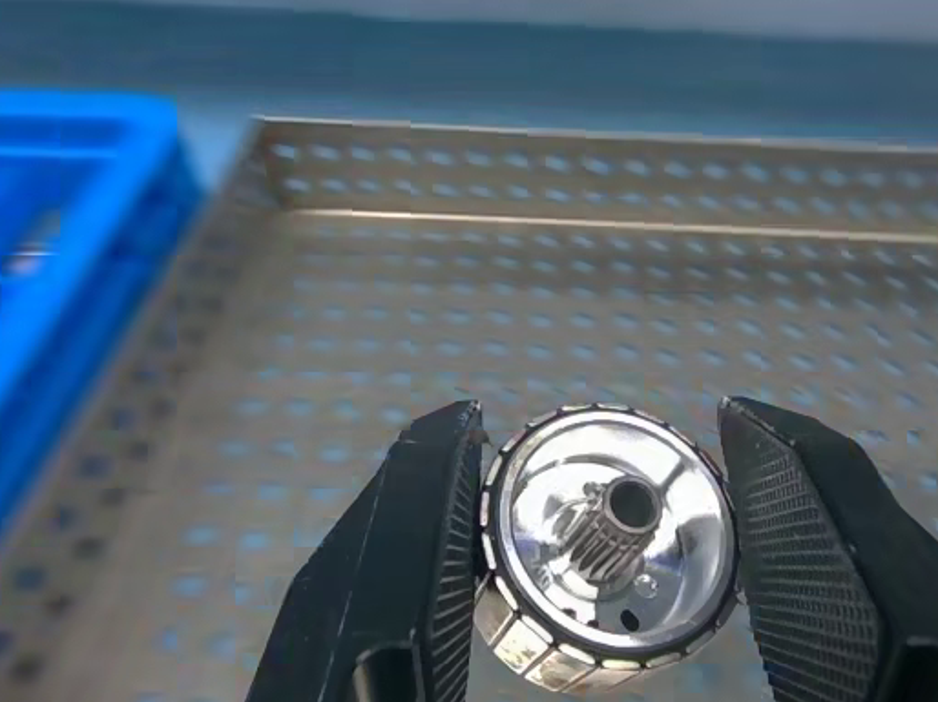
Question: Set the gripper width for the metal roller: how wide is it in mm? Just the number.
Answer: 32

